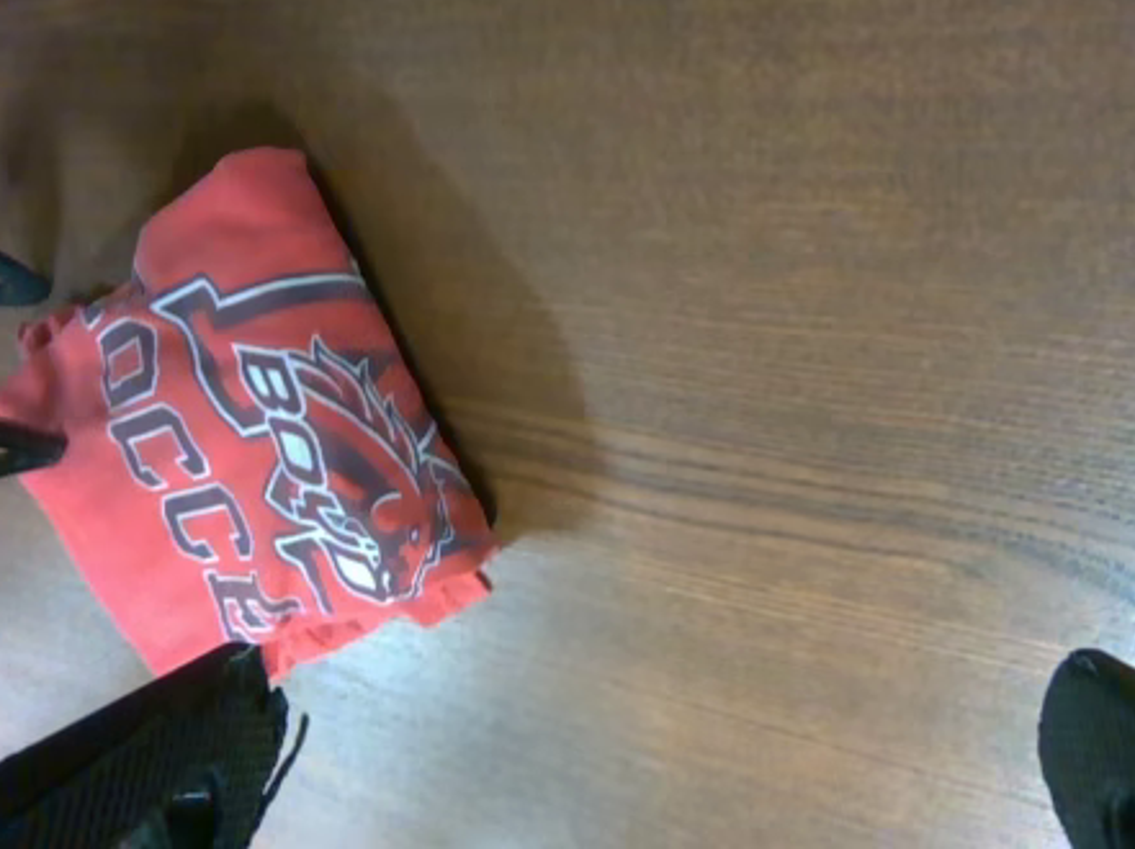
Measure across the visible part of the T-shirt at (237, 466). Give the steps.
Real size ≈ 15.8 cm
Edges: (134, 263), (332, 650)
Size in the image = √((332 - 134)² + (650 - 263)²) = 435 px
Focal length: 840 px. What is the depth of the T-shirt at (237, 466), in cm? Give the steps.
Depth = focal length · real size / size in the image = 840 · 15.8 / 435 = 30.5 cm
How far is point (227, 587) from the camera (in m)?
0.31
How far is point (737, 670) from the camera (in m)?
0.29
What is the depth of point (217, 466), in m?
0.29
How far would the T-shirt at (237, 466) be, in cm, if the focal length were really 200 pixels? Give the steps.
Depth = focal length · real size / size in the image = 200 · 15.8 / 435 = 7.3 cm
